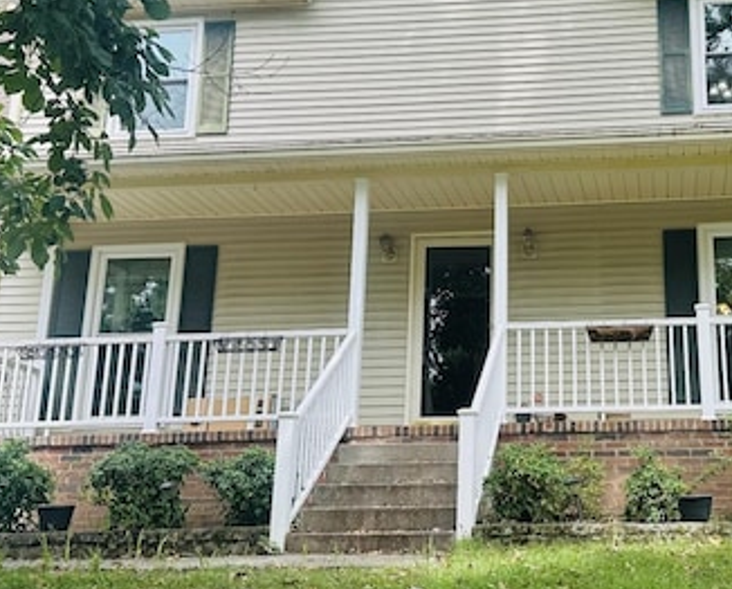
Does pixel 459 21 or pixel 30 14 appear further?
pixel 459 21

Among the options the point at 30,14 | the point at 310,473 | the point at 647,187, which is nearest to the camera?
the point at 30,14

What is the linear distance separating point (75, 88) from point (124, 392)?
722 centimetres

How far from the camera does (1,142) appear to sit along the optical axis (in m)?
6.19

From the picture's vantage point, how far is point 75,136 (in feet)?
16.0

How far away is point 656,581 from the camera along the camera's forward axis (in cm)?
560

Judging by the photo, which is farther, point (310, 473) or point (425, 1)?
point (425, 1)

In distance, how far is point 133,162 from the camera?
10234 millimetres

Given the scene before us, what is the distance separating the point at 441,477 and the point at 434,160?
9.81 ft

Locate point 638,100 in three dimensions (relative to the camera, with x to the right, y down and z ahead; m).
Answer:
(2.88, -2.05, 10.68)

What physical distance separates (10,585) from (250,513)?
2.27m

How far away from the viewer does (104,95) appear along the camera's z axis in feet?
14.8

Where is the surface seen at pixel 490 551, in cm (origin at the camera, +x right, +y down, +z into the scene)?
(83, 168, 692)

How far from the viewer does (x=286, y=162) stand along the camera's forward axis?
994cm

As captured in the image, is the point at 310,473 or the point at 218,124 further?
the point at 218,124

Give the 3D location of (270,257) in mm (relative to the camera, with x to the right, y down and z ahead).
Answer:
(-1050, -425, 11768)

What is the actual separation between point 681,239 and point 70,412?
6591 millimetres

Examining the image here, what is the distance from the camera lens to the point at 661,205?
10.8 meters

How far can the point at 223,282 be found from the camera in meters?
11.8

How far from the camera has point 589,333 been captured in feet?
31.4

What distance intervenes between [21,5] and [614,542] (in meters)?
5.00

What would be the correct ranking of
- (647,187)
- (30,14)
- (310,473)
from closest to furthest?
(30,14), (310,473), (647,187)

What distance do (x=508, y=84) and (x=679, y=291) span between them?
9.37 ft
